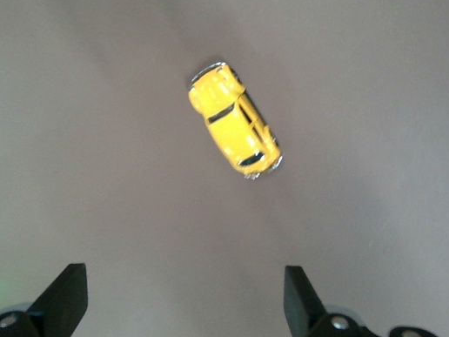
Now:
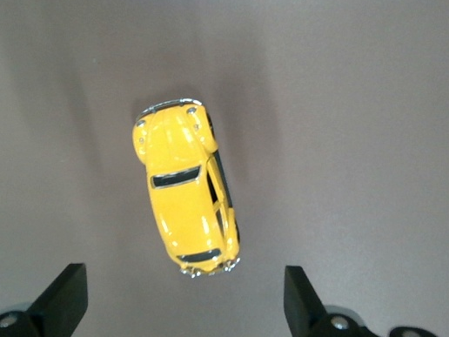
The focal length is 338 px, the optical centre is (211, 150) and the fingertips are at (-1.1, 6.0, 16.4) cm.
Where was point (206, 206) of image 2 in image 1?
[244, 126]
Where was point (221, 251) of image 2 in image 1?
[264, 152]
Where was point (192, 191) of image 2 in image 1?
[232, 119]
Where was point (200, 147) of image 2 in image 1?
[231, 91]
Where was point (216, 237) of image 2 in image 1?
[258, 145]
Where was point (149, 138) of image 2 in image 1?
[199, 96]
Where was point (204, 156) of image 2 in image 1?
[235, 96]
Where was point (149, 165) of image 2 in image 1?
[203, 113]
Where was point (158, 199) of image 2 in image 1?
[214, 131]
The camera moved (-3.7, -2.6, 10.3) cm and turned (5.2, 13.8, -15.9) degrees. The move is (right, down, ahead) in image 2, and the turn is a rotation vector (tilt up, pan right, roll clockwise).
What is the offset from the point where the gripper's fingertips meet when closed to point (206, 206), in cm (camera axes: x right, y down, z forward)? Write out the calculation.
Same point in image 1: (244, 126)
Lens distortion: small
Corrected for the turn = (244, 126) rotated by (-5.2, -13.8, 15.9) degrees = (164, 155)
Disparity in y = 155 - 206 = -51 px
Pixels from centre = 155 - 150 = 5 px
Depth = (focal length · move down - pixels from centre · move ahead) / disparity = (338 · (-2.6) - 5 · 10.3) / (-51) = (-878.8 - 51.5) / (-51) = -930.3 / (-51) = 18.2 cm
Right of the camera = (x - centre x) · depth / focal length = (206 - 211) · 18.2 / 338 = -0.3 cm
Down from the camera = (y - centre y) · depth / focal length = (206 - 150) · 18.2 / 338 = 3.0 cm
Offset = (right, down, depth) - fingertips = (-0.3, 3.0, 18.2) - (-1.1, 6.0, 16.4) = (0.8, -3.0, 1.8) cm
Between the fingers? no
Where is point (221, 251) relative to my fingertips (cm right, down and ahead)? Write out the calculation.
Same point in image 1: (264, 152)
Lens distortion: small
Corrected for the turn = (264, 152) rotated by (-5.2, -13.8, 15.9) degrees = (176, 186)
Disparity in y = 186 - 251 = -65 px
Pixels from centre = 186 - 150 = 36 px
Depth = (focal length · move down - pixels from centre · move ahead) / disparity = (338 · (-2.6) - 36 · 10.3) / (-65) = (-878.8 - 370.8) / (-65) = -1249.6 / (-65) = 19.2 cm
Right of the camera = (x - centre x) · depth / focal length = (221 - 211) · 19.2 / 338 = 0.6 cm
Down from the camera = (y - centre y) · depth / focal length = (251 - 150) · 19.2 / 338 = 5.7 cm
Offset = (right, down, depth) - fingertips = (0.6, 5.7, 19.2) - (-1.1, 6.0, 16.4) = (1.7, -0.3, 2.8) cm
Between the fingers? no
